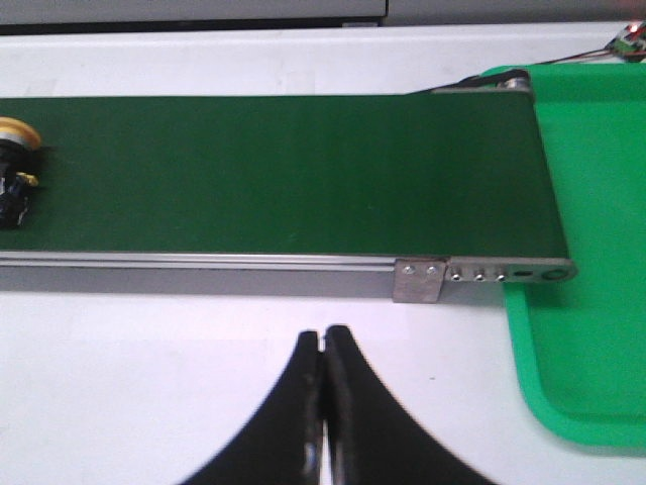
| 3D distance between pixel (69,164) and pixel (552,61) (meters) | 0.45 |
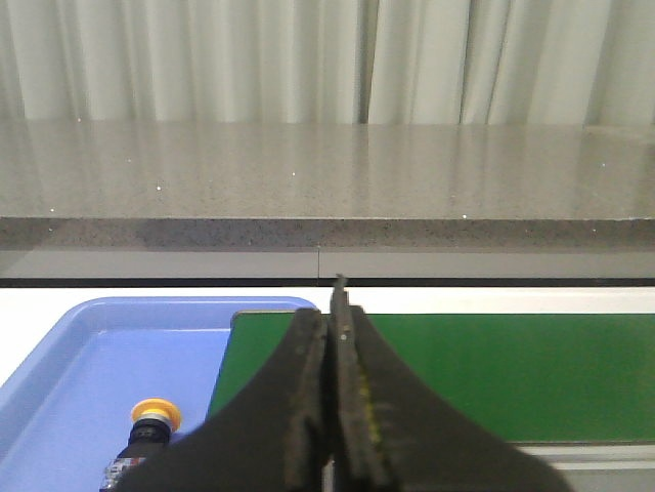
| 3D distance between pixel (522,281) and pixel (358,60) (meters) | 0.66 |
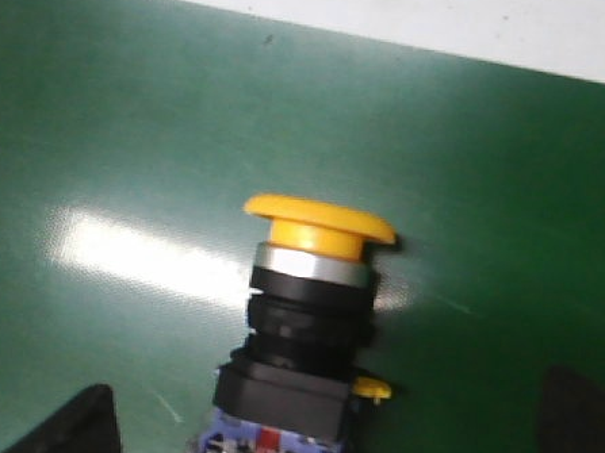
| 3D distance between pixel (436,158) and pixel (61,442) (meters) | 0.12 |
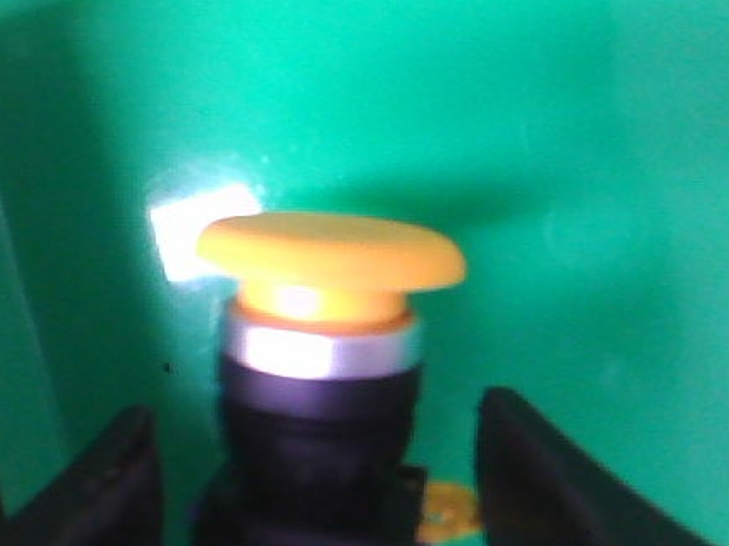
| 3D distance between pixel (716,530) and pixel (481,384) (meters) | 0.05 |
